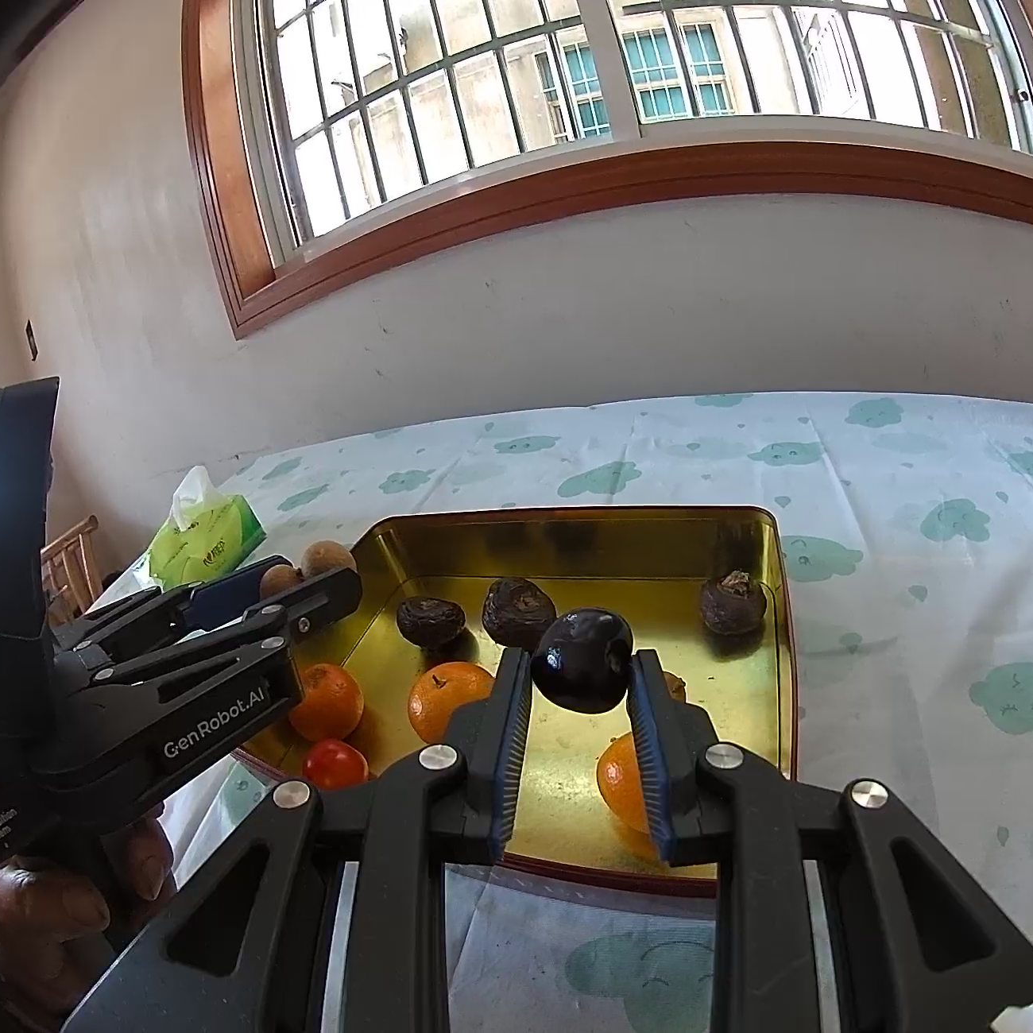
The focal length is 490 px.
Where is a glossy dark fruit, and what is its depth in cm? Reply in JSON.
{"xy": [584, 659], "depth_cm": 11.6}
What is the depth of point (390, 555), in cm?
30.3
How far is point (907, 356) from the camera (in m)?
0.487
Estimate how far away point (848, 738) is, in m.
0.169
